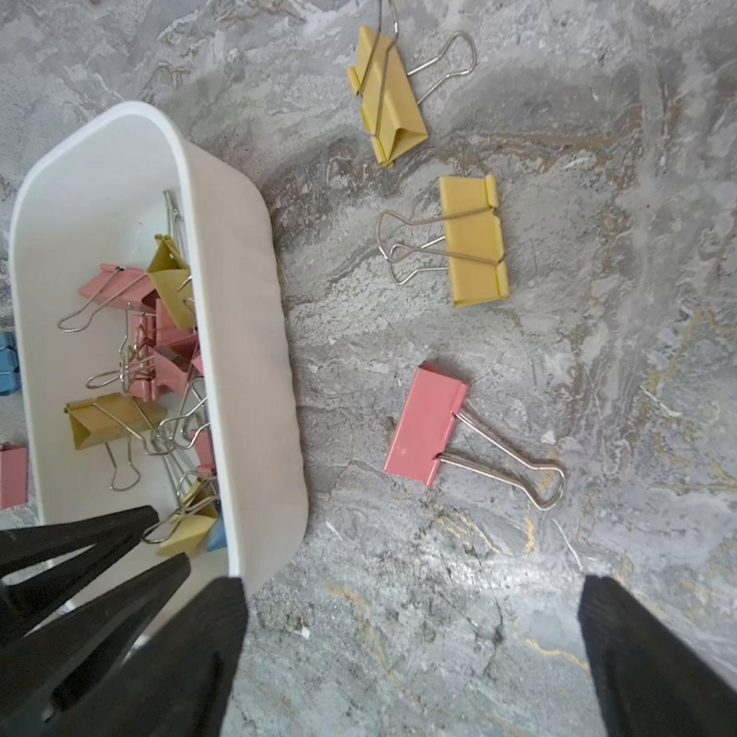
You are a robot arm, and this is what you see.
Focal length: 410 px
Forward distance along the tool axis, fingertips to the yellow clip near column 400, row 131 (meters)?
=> 0.151 m
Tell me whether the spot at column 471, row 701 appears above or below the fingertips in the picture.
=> Below
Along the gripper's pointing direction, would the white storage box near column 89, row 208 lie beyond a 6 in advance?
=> Yes
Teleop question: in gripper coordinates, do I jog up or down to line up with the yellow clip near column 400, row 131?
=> Up
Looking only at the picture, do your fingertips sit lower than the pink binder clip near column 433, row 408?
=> Yes
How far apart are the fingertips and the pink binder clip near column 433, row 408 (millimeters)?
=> 102 mm
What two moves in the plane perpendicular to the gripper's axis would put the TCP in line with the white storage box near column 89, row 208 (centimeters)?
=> Left 20.9 cm; up 5.3 cm
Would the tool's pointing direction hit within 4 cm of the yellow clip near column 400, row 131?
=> No
